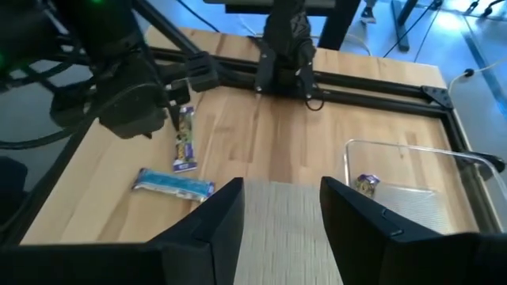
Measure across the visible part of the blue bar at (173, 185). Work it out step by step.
Actual span ≈ 3.1 cm
Endpoints: (172, 194), (176, 175)
Span in the image = √((176 - 172)² + (194 - 175)²) = 19 px
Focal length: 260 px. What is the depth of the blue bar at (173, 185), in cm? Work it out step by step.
Distance = focal length · actual span / span in the image = 260 · 3.1 / 19 = 42.4 cm
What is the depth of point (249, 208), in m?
0.43
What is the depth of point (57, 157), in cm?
45.3
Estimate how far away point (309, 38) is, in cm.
45.8
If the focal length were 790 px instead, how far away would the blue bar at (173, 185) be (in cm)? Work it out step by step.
Distance = focal length · actual span / span in the image = 790 · 3.1 / 19 = 128.9 cm
